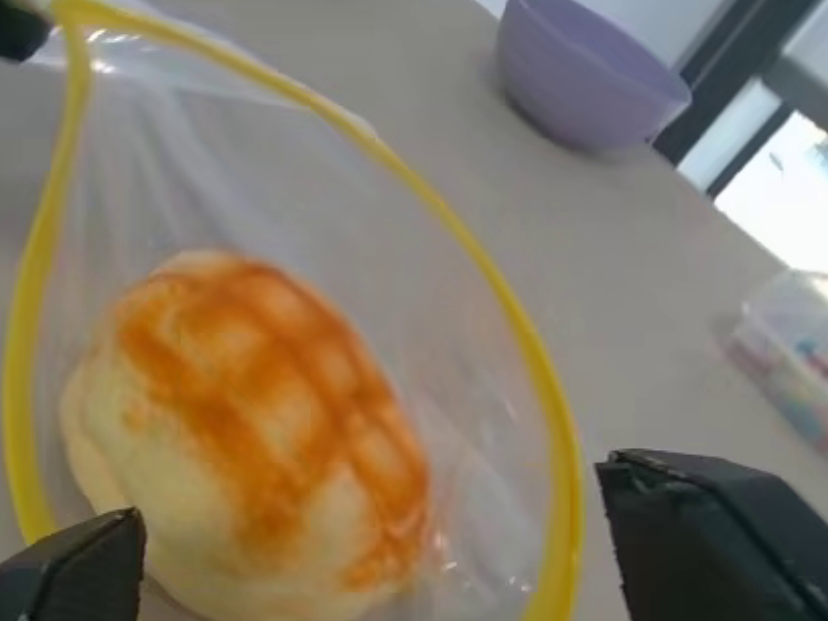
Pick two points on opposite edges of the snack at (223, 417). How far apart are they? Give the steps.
Actual size ≈ 8.4 cm
Edge pixels: (122, 298), (379, 601)
Apparent size = sqrt((379 - 122)^2 + (601 - 298)^2) = 397 px
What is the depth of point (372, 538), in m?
0.164
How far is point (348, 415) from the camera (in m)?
0.165
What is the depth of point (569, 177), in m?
0.472
